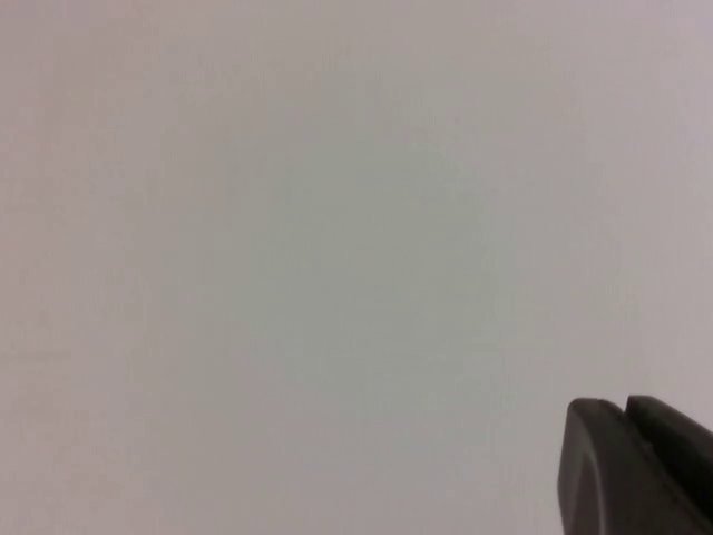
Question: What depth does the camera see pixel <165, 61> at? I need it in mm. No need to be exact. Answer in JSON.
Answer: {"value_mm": 344}

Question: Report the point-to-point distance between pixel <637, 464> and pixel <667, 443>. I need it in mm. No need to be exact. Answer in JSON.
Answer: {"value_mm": 10}

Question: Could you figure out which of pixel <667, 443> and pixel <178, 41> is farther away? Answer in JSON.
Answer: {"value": "pixel <178, 41>"}

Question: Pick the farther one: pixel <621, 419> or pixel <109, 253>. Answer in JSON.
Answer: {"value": "pixel <109, 253>"}

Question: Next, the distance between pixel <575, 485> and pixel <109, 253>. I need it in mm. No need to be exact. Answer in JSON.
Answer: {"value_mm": 291}

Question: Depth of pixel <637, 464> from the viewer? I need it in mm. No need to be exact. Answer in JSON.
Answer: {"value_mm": 90}

